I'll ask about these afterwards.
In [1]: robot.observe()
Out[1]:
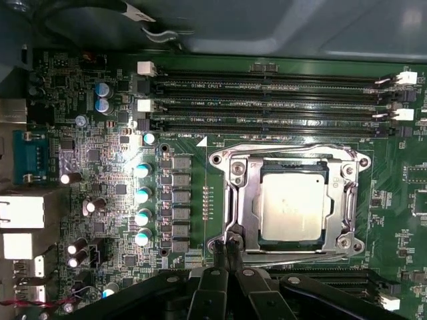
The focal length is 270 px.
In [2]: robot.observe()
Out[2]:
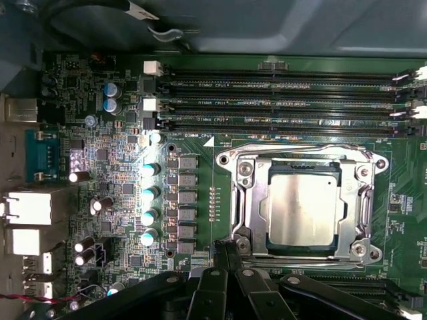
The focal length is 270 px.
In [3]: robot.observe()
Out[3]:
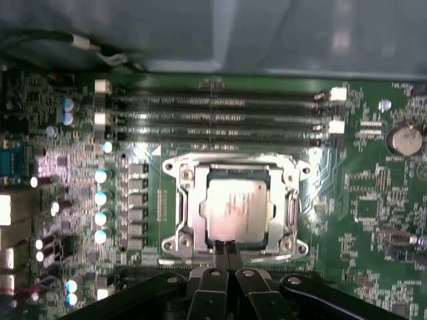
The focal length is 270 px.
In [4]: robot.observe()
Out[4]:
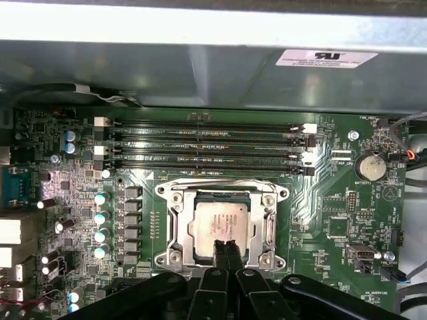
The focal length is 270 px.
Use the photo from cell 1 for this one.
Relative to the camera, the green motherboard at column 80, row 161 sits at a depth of 0.163 m.
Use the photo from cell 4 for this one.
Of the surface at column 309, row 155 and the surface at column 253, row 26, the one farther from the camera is the surface at column 309, row 155.
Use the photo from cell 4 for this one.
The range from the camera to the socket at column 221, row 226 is 0.200 m.
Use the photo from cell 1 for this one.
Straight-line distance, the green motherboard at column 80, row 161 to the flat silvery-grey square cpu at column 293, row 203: 0.134 m.
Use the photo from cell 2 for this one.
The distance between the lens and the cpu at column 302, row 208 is 0.155 m.
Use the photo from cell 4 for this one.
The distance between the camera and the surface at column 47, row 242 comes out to 0.209 m.
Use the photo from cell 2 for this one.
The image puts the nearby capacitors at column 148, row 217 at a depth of 0.158 m.
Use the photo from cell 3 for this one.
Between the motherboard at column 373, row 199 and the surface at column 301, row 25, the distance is 0.137 m.
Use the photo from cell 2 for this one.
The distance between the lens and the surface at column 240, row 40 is 0.150 m.
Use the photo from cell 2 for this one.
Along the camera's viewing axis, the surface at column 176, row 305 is 0.101 m out.
